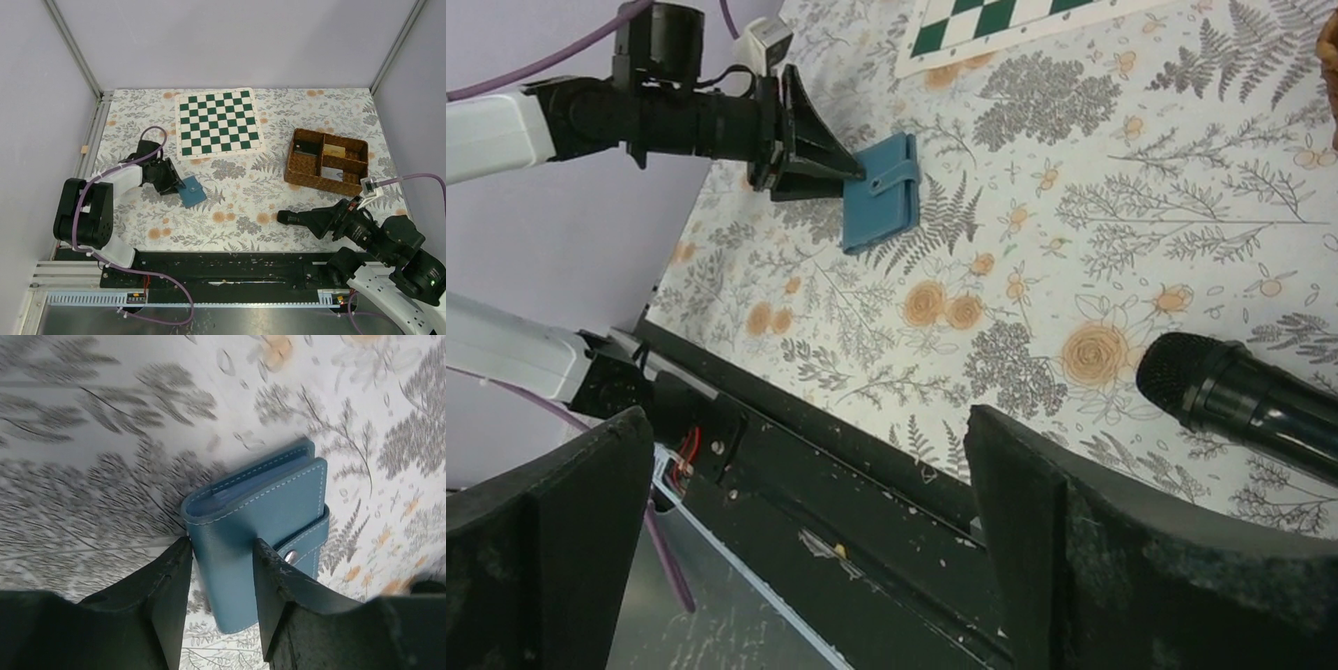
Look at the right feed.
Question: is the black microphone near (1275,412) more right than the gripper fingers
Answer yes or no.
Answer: Yes

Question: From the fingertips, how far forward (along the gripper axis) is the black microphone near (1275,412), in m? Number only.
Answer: 0.065

